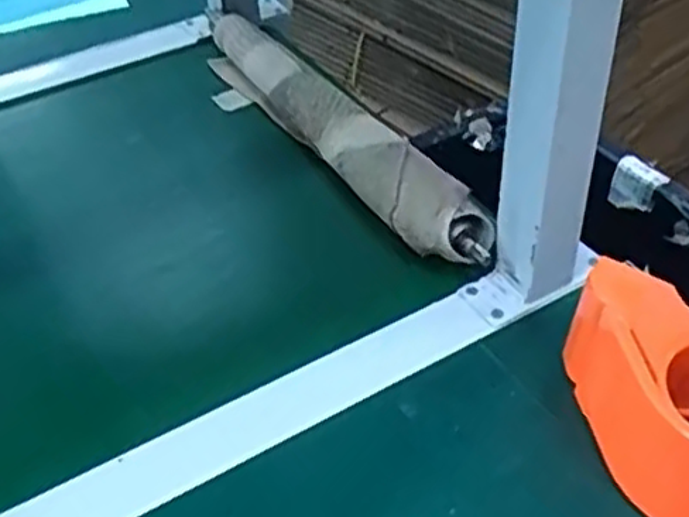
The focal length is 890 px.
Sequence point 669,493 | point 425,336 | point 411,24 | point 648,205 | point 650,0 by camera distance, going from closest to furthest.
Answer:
point 669,493, point 425,336, point 648,205, point 650,0, point 411,24

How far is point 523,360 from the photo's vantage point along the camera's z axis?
536mm

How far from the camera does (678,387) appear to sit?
1.509ft

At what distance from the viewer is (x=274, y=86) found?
0.750 metres

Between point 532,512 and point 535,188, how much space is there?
0.179 meters

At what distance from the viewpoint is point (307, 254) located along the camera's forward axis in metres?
0.704

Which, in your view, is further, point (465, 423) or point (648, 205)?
point (648, 205)

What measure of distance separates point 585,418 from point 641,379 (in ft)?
0.242

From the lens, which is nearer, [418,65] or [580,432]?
[580,432]

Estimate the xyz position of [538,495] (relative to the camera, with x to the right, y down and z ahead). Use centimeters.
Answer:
(10.3, 12.6, 47.2)

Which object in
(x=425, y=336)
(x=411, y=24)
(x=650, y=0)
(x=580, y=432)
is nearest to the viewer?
(x=580, y=432)

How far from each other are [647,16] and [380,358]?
85.2 centimetres

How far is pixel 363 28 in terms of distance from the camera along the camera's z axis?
57.05 inches

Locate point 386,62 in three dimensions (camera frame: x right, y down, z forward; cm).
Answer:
(7.1, -33.3, 151.0)

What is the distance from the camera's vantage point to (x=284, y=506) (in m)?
0.480

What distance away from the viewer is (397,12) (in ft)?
4.444

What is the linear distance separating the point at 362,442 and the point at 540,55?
232 millimetres

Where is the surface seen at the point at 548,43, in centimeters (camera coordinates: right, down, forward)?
(10.5, -11.1, 45.4)

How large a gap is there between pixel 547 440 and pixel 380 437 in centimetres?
9.3

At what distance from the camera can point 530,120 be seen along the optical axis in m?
0.488

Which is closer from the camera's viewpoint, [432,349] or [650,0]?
[432,349]

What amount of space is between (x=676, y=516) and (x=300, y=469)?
0.649 feet

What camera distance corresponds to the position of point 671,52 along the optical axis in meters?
1.295
